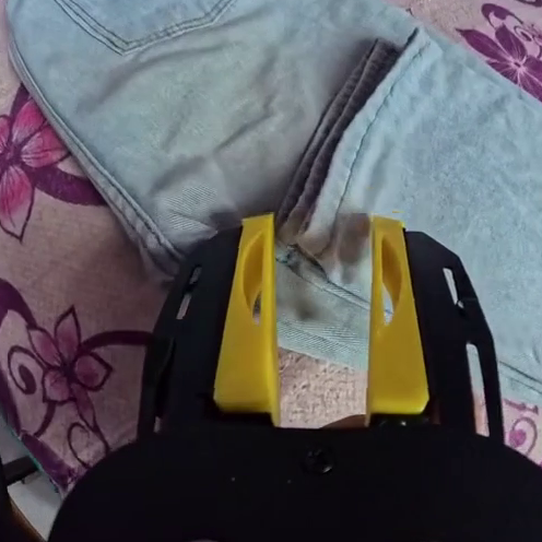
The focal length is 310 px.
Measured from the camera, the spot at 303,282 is 15.9 cm away.
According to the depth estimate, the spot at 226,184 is 17.1 cm from the camera.
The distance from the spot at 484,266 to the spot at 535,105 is 18.4 cm.
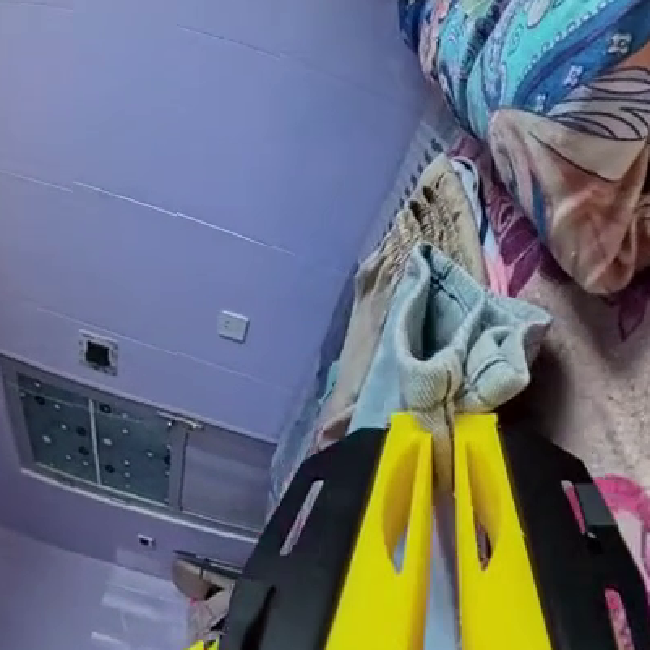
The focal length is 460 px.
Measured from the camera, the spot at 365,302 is 54.6 cm away.
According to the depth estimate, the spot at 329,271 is 144.4 cm from the camera.
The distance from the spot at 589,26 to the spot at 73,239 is 167.7 cm.
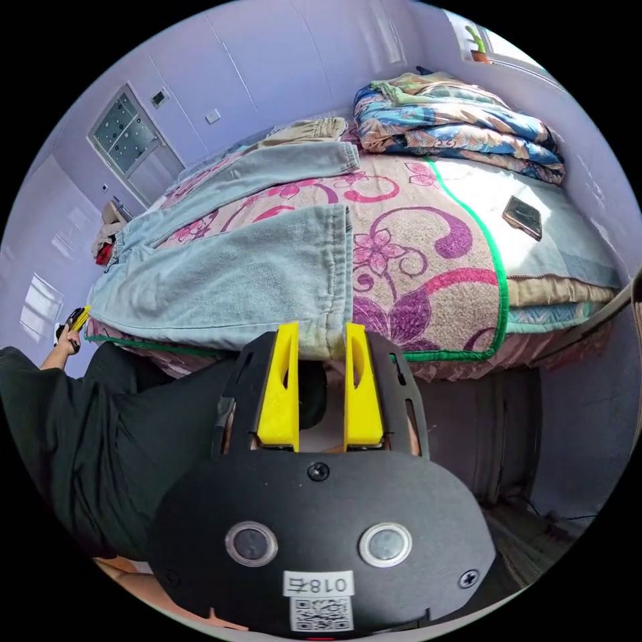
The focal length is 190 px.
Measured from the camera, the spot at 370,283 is 21.7 cm away.
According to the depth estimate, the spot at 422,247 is 20.7 cm from the camera.
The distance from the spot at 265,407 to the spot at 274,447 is 1.6 cm.
